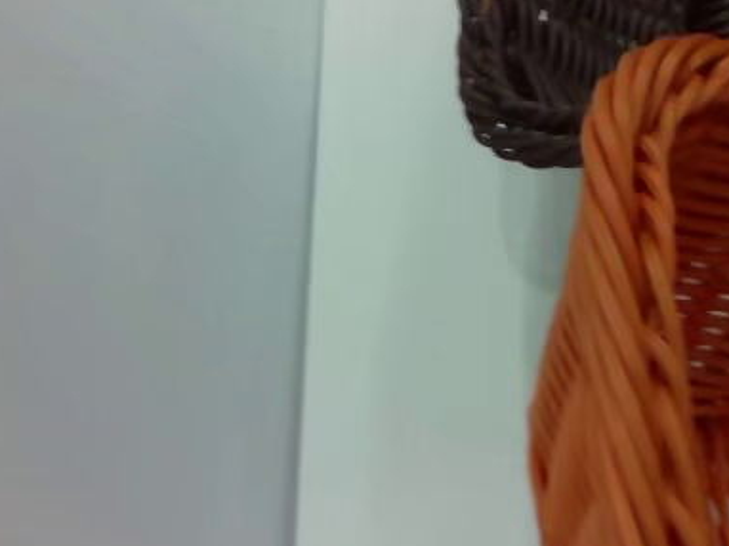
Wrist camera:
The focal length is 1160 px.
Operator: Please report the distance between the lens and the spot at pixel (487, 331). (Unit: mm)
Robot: The camera is 433 millimetres from the spot at pixel (487, 331).
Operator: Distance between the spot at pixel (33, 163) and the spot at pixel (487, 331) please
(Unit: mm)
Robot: It's about 174 millimetres.
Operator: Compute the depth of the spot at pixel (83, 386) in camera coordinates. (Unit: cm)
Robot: 39.0 centimetres, roughly.
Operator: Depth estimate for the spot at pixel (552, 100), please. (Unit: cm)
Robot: Estimated at 33.0 centimetres.
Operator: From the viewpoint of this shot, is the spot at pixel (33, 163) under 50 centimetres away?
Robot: yes
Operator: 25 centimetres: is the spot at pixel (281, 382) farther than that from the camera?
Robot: yes
